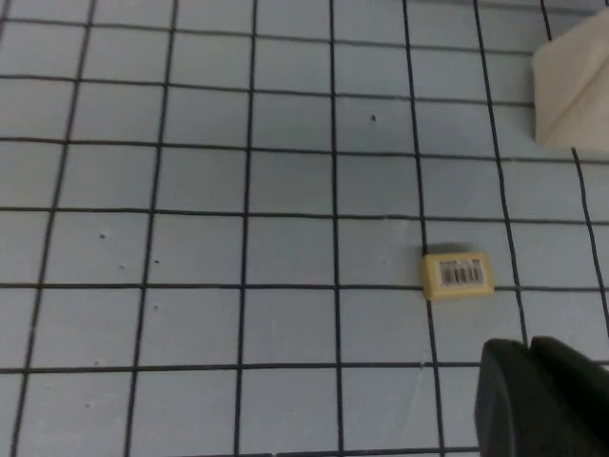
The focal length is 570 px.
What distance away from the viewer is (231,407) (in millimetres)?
331

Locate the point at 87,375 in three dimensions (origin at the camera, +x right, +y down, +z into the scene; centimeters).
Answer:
(-12.2, 7.9, 33.0)

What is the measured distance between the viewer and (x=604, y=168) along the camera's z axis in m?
0.424

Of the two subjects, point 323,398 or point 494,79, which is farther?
point 494,79

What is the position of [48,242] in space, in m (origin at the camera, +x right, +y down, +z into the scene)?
(-0.156, 0.004, 0.356)

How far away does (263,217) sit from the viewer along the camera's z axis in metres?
0.379

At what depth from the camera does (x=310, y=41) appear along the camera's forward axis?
43.9cm

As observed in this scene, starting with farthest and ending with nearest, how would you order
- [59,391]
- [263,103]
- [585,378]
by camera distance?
[263,103] → [59,391] → [585,378]

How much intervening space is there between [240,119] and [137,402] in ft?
0.655

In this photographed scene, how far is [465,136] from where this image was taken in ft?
1.383

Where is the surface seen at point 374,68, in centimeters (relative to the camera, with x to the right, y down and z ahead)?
(5.6, -12.7, 43.6)

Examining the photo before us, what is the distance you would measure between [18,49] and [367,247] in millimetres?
280

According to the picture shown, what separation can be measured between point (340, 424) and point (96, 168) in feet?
0.734

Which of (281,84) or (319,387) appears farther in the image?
(281,84)

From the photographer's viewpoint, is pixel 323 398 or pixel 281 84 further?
pixel 281 84

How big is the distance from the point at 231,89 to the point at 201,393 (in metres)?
0.214

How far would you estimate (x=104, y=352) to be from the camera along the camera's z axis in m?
0.335

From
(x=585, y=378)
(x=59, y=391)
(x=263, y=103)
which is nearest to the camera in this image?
(x=585, y=378)

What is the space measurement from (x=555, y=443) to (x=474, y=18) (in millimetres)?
456

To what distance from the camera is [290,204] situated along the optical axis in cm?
38.4

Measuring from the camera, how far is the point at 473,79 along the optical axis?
1.453 ft

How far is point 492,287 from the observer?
0.361 meters

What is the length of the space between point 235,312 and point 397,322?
101 millimetres
